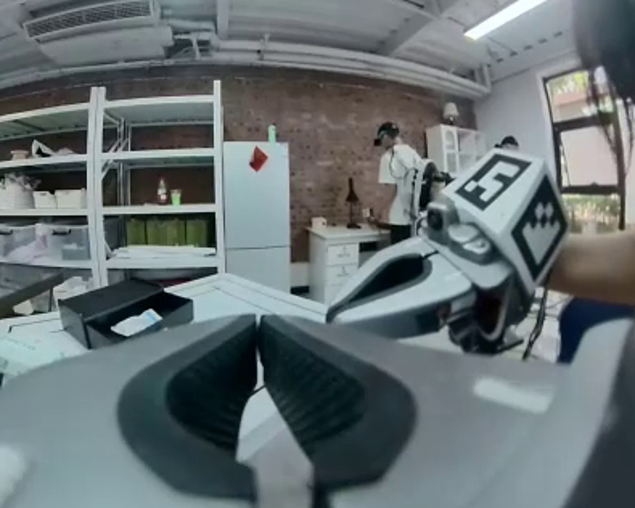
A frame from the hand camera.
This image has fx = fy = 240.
<question>Where along the depth axis is the spot at pixel (211, 44), counting from the camera? I need it in m. Reply in plain English.</question>
<answer>The camera depth at the spot at pixel (211, 44) is 1.52 m.</answer>
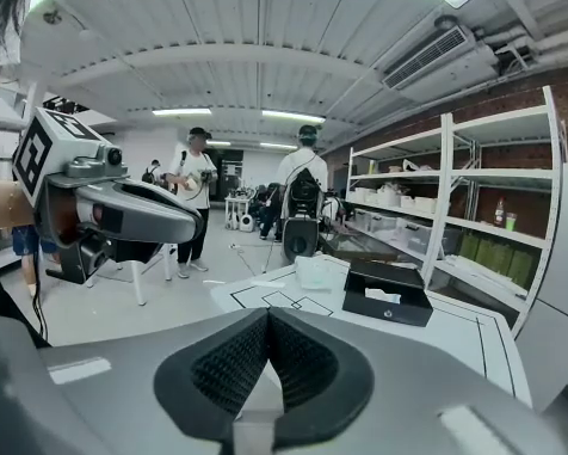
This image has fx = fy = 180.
<question>Where along the depth axis is the spot at pixel (111, 211), counting from the camera? I need it in m. Reply in plain English.</question>
<answer>The camera depth at the spot at pixel (111, 211) is 0.10 m.</answer>
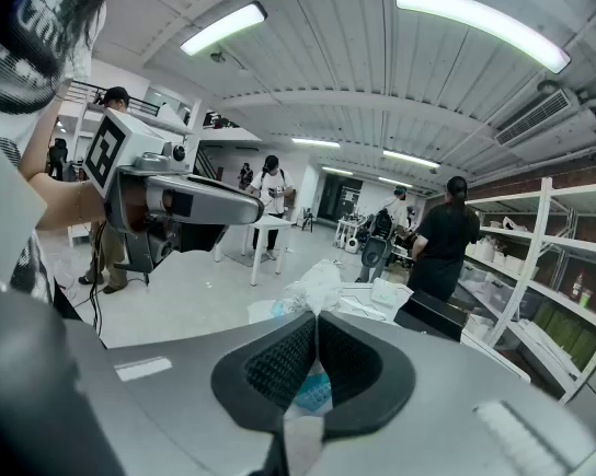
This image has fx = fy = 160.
<question>Where along the depth axis is the spot at pixel (380, 155), counting from the camera? I need it in m. Reply in plain English.</question>
<answer>The camera depth at the spot at pixel (380, 155) is 3.94 m.</answer>
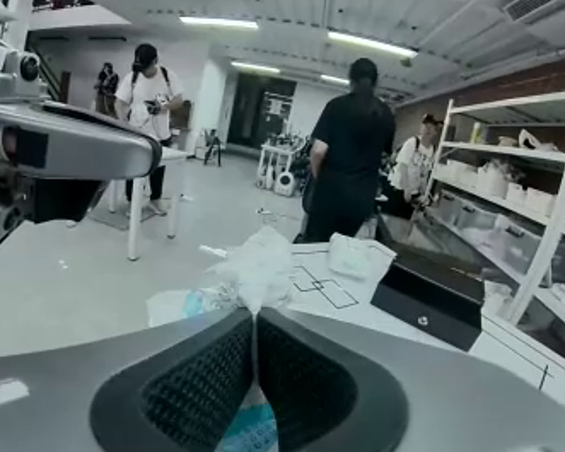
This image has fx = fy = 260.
<question>Where along the depth axis is the spot at pixel (294, 48), counting from the camera? I need it in m. Reply in plain English.</question>
<answer>The camera depth at the spot at pixel (294, 48) is 4.53 m.</answer>
